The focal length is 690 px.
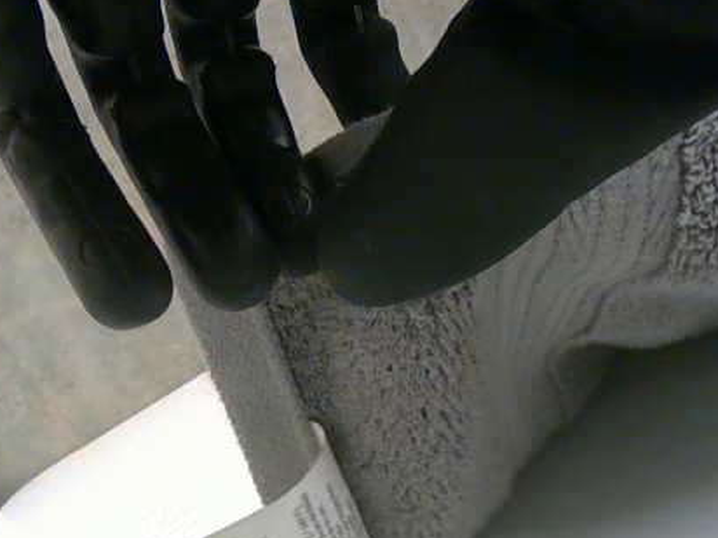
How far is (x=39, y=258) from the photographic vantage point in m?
0.599

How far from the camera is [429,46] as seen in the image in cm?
67.4

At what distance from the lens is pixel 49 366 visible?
611mm

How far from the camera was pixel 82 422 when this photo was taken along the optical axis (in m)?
0.623

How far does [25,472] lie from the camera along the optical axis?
0.611 metres

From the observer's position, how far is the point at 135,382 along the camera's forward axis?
2.074ft

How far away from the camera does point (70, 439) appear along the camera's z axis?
2.035ft

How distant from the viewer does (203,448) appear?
468 millimetres

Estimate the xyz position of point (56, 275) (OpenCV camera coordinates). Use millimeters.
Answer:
(-275, 6, 604)

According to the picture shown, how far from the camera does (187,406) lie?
1.873 ft
